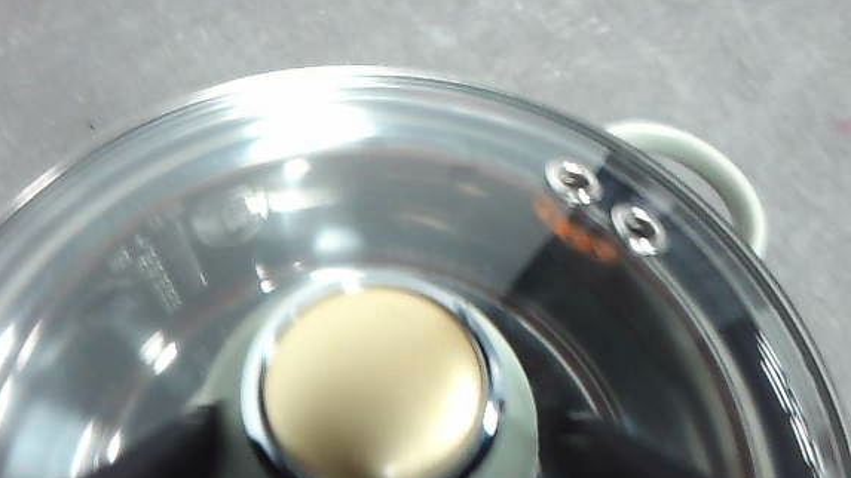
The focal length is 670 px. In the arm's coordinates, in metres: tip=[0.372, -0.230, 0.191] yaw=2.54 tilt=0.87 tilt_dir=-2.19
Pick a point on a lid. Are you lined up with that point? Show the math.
Lid: pixel (602, 296)
Where the gripper would land if it went straight down: (386, 418)
Error right in the picture ≈ 0.070 m
Error up in the picture ≈ 0.062 m
Picture right, in the arm's axes = (cos(yaw), sin(yaw)) = (cos(2.54), sin(2.54)) = (-0.824, 0.566)
Picture up, in the arm's axes = (-sin(yaw), cos(yaw)) = (-0.566, -0.824)
Move = error right × picture right + error up × picture up = 0.070 × (-0.824, 0.566) + 0.062 × (-0.566, -0.824) = (-0.093, -0.011) m
Target = tip + move = (0.372, -0.230) + (-0.093, -0.011) = (0.279, -0.241) m
Length of the move = √((-0.093)² + (-0.011)²) = 0.094 m
Lined up (within 0.02 m)? 0.094 ≥ 0.02, so no
